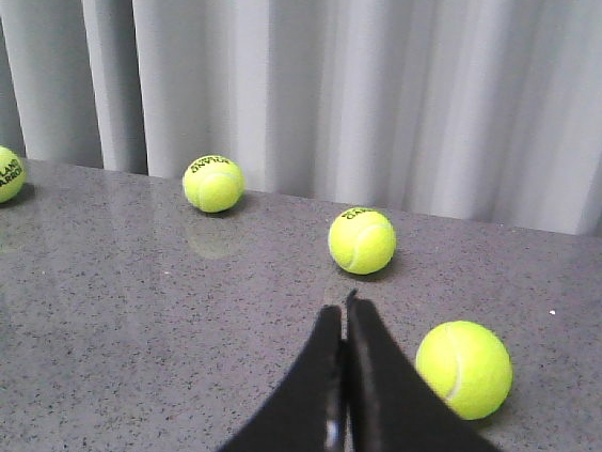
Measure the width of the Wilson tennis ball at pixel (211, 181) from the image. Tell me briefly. Maybe 6.8cm.
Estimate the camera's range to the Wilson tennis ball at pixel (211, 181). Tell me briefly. Depth: 58.9cm.
